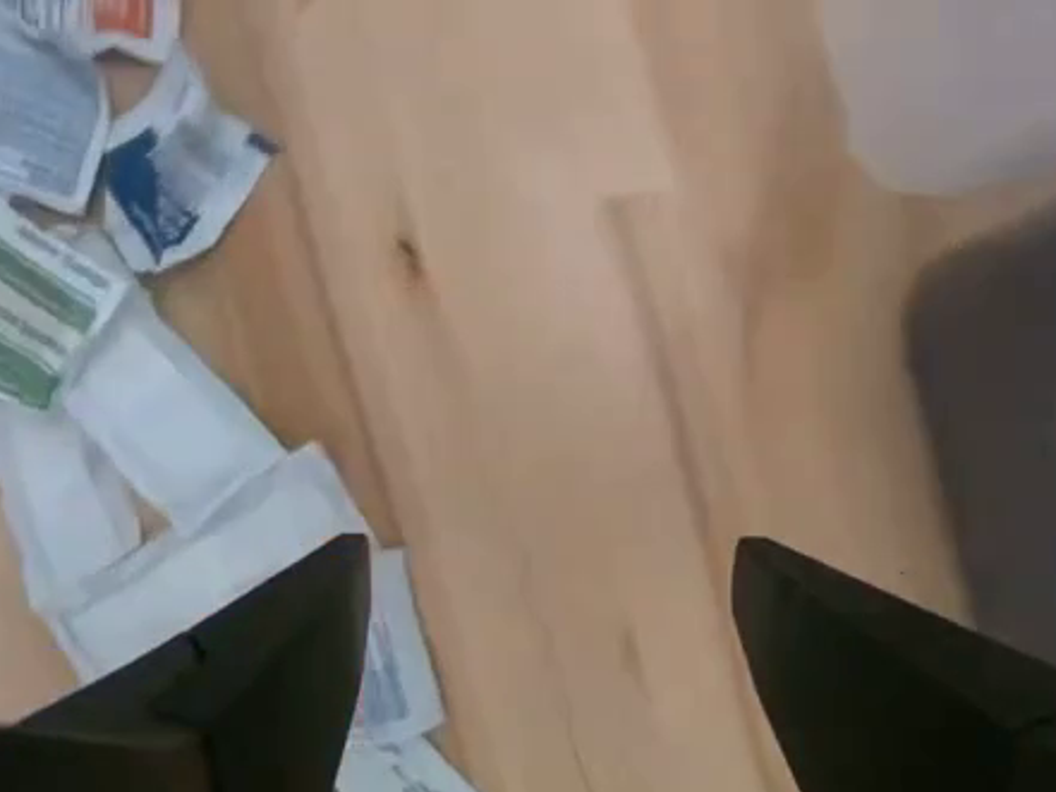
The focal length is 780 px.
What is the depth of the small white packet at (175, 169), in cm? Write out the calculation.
Real size ≈ 4.3 cm
Endpoints: (115, 242), (223, 113)
Size in pixels = √((223 − 115)² + (242 − 113)²) = 168 px
Depth = focal length × real size ÷ size in pixels = 780 × 4.3 ÷ 168 = 20.0 cm
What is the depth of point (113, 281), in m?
0.195
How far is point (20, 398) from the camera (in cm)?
19.5
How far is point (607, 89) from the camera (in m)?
0.199
